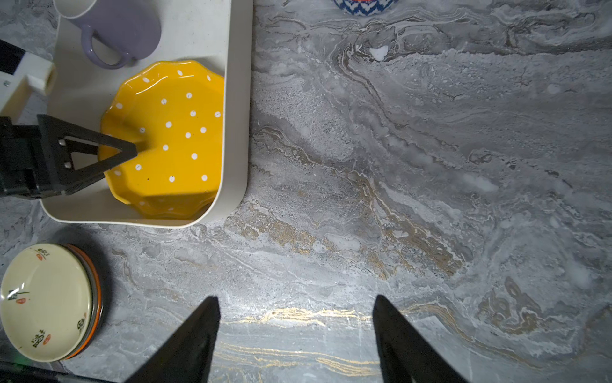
Input: With respect to the picture, does the bowl at (45, 289) head down or up to reach the mug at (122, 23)?
Output: up
Input: Which side should the gripper move toward to decrease its distance from the bowl at (45, 289)?
Output: left
Input: Which lateral direction should the end effector move to line up with the mug?
Output: left
Input: The bowl at (45, 289) is fixed in place; which horizontal direction should the yellow scalloped plate at (164, 113) be shifted to reach it?
Output: left
Input: To bring the yellow scalloped plate at (164, 113) over to the bowl at (45, 289), does the robot need to move it down or up in the image?
Output: down
Input: If the gripper moves 0.36 meters forward, will its fingertips undershoot the bowl at (45, 289)? True or false?
Output: false
